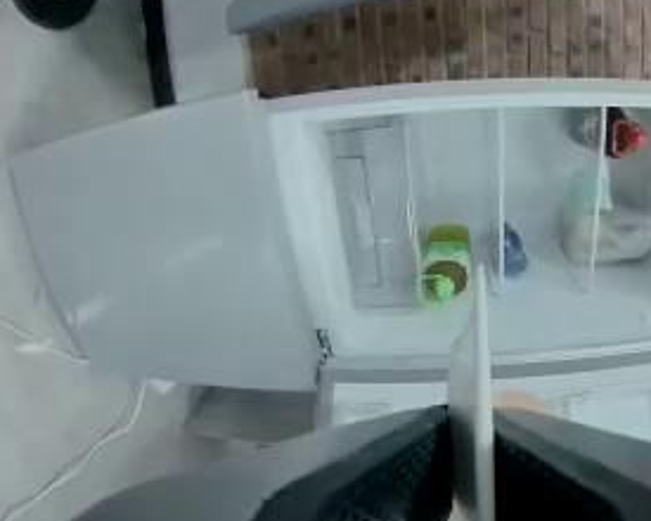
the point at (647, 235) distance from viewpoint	58.3cm
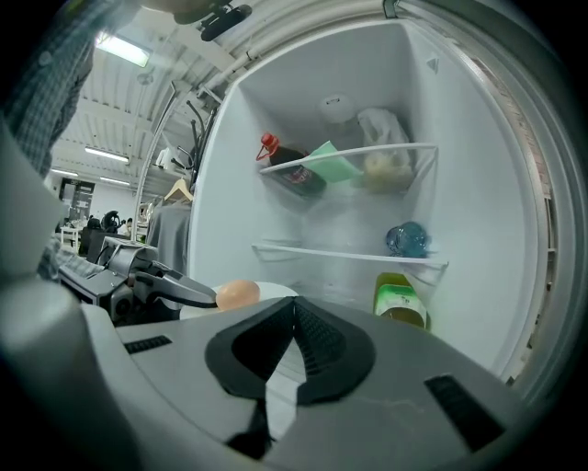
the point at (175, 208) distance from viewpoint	50.4cm
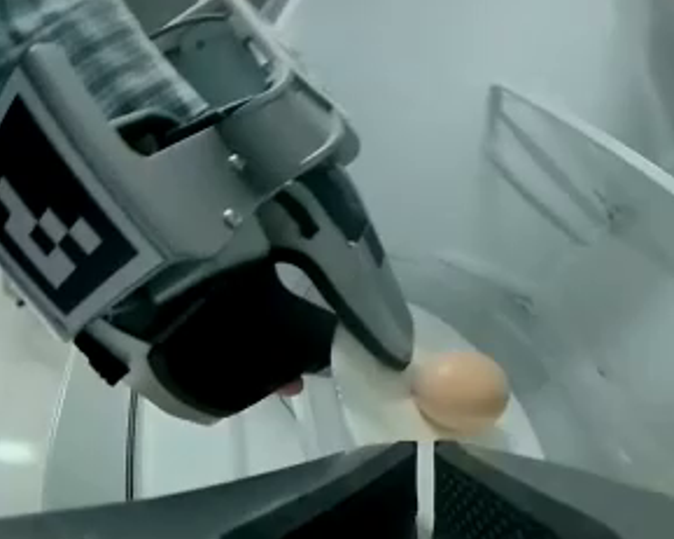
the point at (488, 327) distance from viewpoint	39.2cm
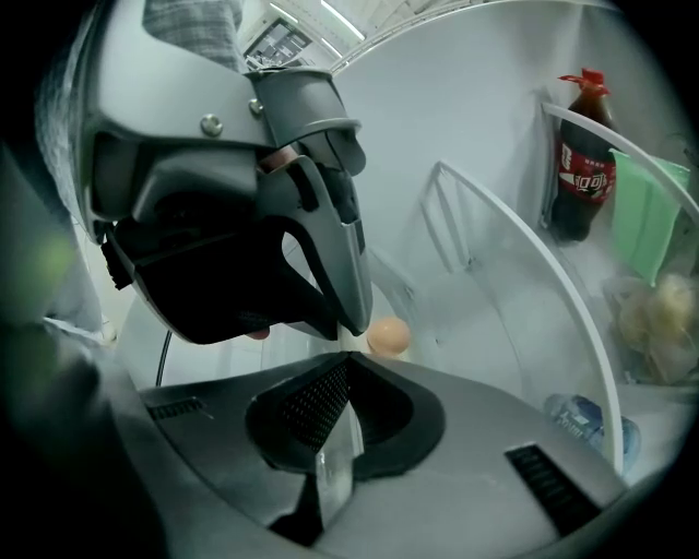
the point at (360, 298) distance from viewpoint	10.8cm
